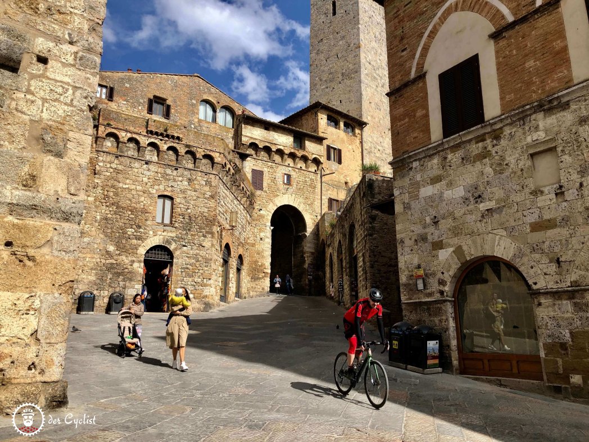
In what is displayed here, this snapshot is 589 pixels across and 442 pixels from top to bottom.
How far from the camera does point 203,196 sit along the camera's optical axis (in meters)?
18.8

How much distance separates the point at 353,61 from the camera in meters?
37.8

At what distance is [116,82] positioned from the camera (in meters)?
27.4

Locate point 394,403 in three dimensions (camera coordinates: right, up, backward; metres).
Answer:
(1.40, -2.55, -5.85)

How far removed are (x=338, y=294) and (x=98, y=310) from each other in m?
11.0

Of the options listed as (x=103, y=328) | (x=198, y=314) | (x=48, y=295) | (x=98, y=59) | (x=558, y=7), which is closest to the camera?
(x=48, y=295)

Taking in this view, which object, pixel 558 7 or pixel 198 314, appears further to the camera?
pixel 198 314

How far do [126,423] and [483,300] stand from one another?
6.63m

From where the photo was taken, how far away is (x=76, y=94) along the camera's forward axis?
4.79m

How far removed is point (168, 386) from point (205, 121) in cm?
2637

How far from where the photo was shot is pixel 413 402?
19.6 ft

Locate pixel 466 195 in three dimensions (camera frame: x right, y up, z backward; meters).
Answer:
(3.52, 0.52, -8.56)

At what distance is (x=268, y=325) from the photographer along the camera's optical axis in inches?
534

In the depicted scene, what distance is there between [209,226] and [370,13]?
30671mm

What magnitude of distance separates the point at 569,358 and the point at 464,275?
233 centimetres

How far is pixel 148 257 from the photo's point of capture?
1736 cm

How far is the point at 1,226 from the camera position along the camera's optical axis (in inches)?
161

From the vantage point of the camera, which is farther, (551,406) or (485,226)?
(485,226)

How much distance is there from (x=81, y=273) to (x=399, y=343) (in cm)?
1276

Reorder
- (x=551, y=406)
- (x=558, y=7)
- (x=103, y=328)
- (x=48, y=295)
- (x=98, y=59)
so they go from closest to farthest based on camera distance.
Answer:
(x=48, y=295)
(x=98, y=59)
(x=551, y=406)
(x=558, y=7)
(x=103, y=328)

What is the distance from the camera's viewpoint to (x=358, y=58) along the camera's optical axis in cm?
3753

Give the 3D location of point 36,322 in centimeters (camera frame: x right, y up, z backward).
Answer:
(-253, -100, -411)

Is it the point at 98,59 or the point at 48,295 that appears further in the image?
the point at 98,59
